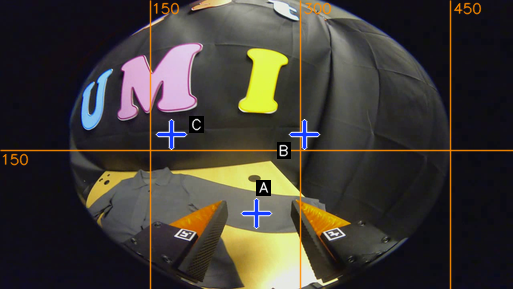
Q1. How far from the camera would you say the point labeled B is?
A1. ~70.5 cm.

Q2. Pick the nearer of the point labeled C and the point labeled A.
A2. The point labeled A.

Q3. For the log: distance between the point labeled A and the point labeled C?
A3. ~45.7 cm.

